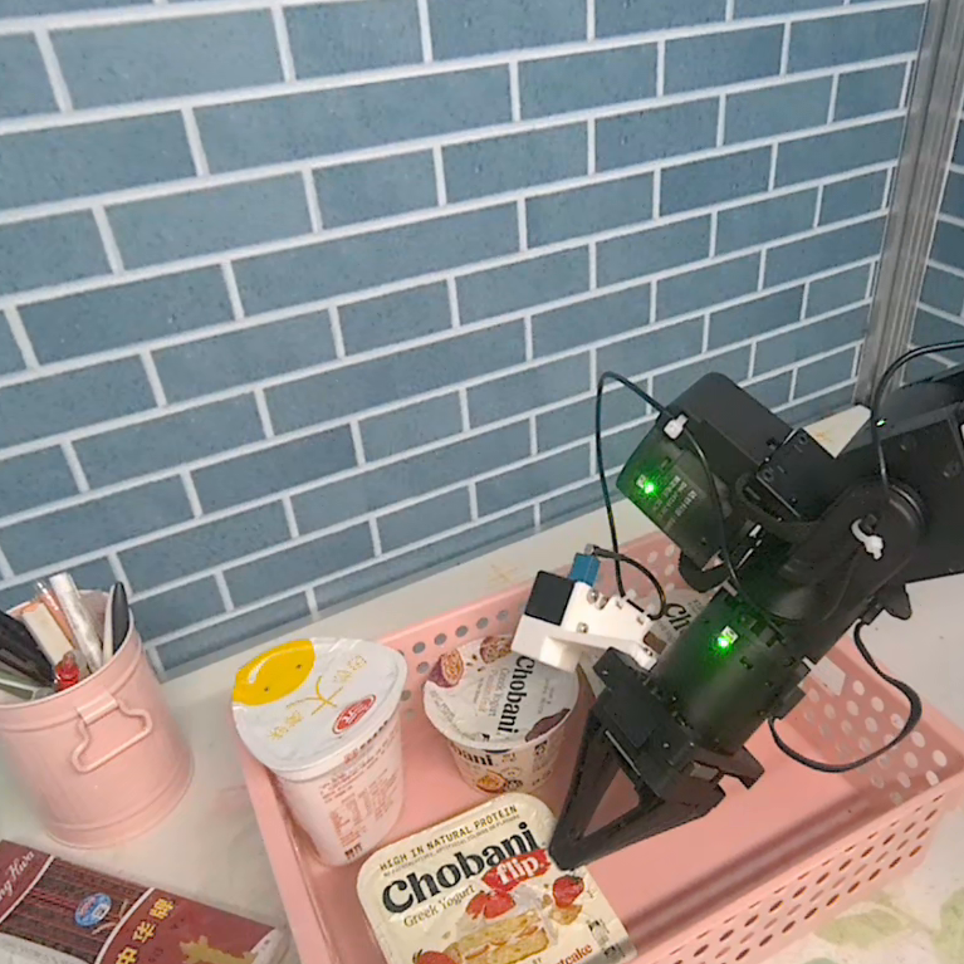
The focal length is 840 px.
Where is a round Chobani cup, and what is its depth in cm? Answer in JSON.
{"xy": [500, 705], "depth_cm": 50.5}
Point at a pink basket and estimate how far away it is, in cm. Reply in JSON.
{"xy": [818, 810], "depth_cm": 50.6}
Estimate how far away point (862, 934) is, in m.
0.449
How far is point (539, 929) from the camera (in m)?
0.407
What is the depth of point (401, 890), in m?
0.425
